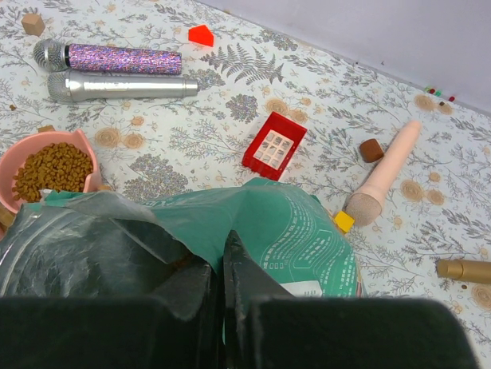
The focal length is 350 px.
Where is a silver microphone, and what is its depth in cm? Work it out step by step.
Location: (123, 87)
Endpoints: (48, 87), (197, 81)
Size in the image = √((197 − 48)² + (87 − 81)²) = 149 px
Real size ≈ 23.2 cm
Depth = focal length × real size ÷ size in the image = 350 × 23.2 ÷ 149 = 54.5 cm
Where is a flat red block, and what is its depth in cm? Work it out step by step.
Location: (273, 145)
Endpoints: (255, 136), (291, 157)
Size in the image = √((291 − 255)² + (157 − 136)²) = 42 px
Real size ≈ 6.7 cm
Depth = focal length × real size ÷ size in the image = 350 × 6.7 ÷ 42 = 55.8 cm
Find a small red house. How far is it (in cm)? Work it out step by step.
Location: (200, 36)
Endpoints: (189, 31), (214, 37)
Size in the image = √((214 − 189)² + (37 − 31)²) = 26 px
Real size ≈ 4.7 cm
Depth = focal length × real size ÷ size in the image = 350 × 4.7 ÷ 26 = 63.3 cm
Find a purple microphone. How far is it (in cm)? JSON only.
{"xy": [115, 58], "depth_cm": 56.3}
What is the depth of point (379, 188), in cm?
50.7
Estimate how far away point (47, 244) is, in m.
0.185
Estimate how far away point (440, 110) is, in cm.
64.6
